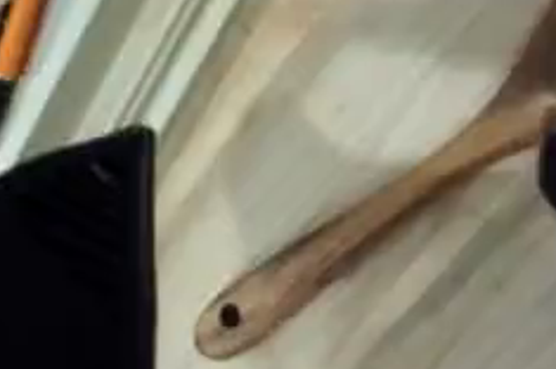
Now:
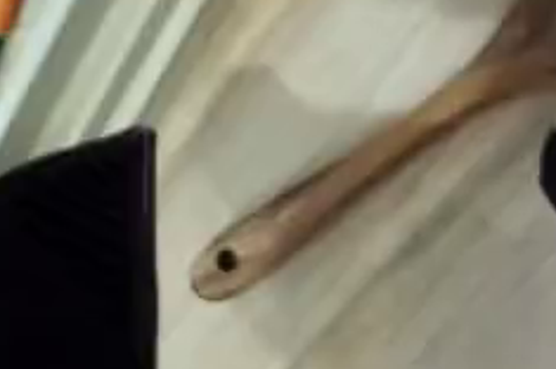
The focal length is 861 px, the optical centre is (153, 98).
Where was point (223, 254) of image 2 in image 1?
[226, 310]
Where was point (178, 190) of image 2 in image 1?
[180, 249]
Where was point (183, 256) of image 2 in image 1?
[186, 314]
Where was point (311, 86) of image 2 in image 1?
[317, 135]
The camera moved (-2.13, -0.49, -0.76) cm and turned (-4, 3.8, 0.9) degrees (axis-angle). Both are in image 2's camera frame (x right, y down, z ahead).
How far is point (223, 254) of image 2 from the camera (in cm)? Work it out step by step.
Match in image 1: (226, 310)
Lens distortion: small
Without the rotation = (226, 310) rotated by (4, -3.8, -0.9) degrees = (171, 246)
Disparity in x = 171 - 223 = -52 px
Pixels from centre = 171 - 153 = 18 px
Depth = (focal length * move right - pixels from centre * move ahead) / disparity = (861 * (-2.13) - 18 * (-0.76)) / (-52) = (-1833.93 - (-13.68)) / (-52) = -1820.25 / (-52) = 35.0 cm
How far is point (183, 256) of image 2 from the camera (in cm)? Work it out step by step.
Match in image 1: (186, 314)
Lens distortion: small
Without the rotation = (186, 314) rotated by (4, -3.8, -0.9) degrees = (132, 251)
Disparity in x = 132 - 183 = -51 px
Pixels from centre = 132 - 153 = -21 px
Depth = (focal length * move right - pixels from centre * move ahead) / disparity = (861 * (-2.13) - (-21) * (-0.76)) / (-51) = (-1833.93 - 15.96) / (-51) = -1849.89 / (-51) = 36.3 cm
